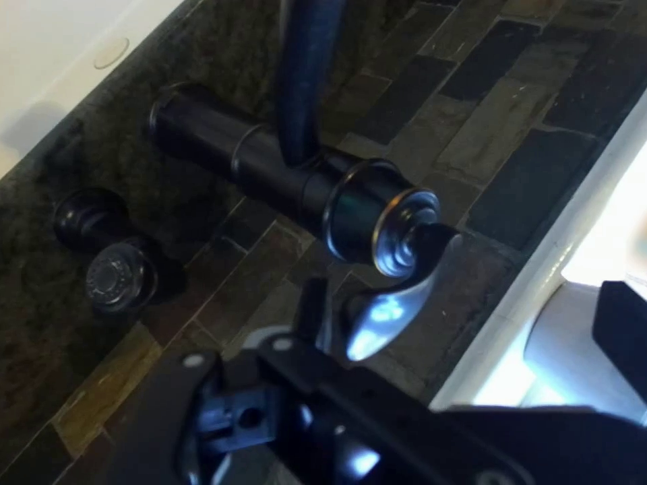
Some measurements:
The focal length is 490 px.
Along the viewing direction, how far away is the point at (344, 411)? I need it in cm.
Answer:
~8.7cm
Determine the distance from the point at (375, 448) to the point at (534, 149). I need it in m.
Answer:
~0.310m
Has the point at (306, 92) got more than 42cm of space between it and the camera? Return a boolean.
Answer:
False
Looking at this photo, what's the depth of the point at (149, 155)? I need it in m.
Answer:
~0.378m
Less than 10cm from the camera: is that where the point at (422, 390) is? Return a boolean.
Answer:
False
